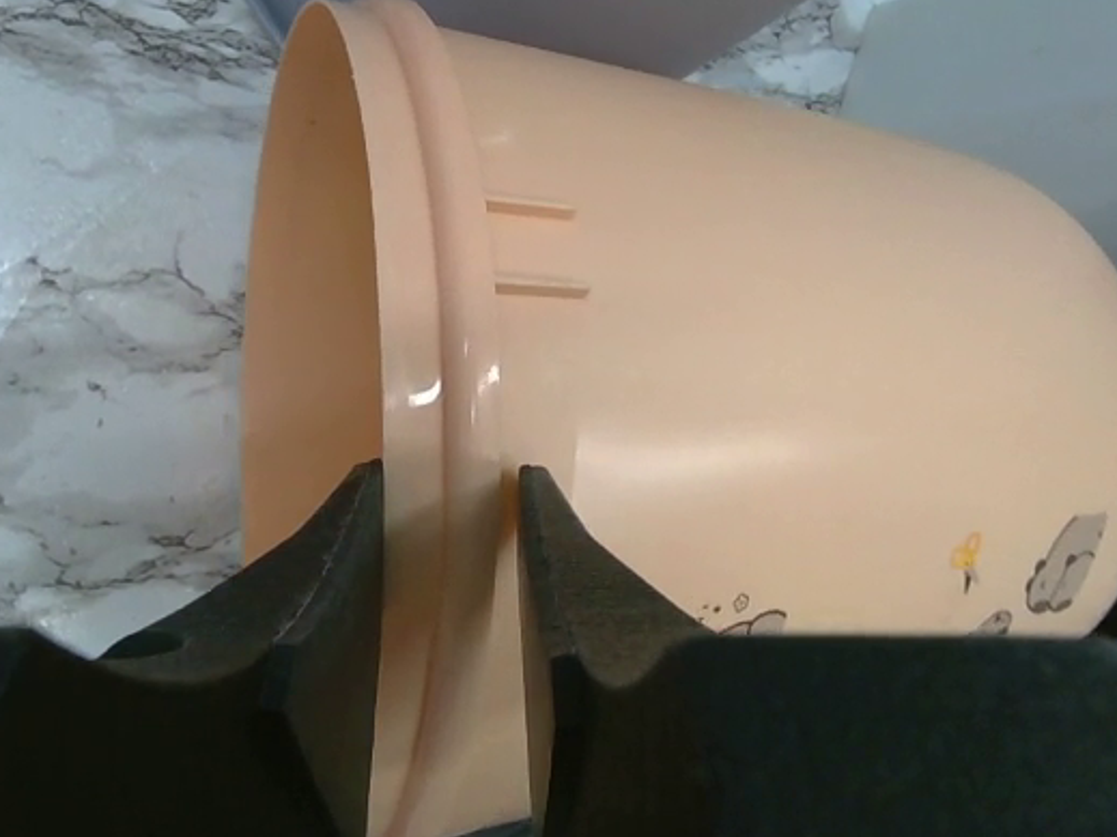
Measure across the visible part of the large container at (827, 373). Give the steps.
Physical span ≈ 26.9 cm
Edges: (246, 474), (1045, 198)
Apparent span = √((1045 − 246)² + (474 − 198)²) = 845 px
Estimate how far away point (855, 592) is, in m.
0.192
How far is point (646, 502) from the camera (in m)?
0.163
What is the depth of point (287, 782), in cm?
6.8
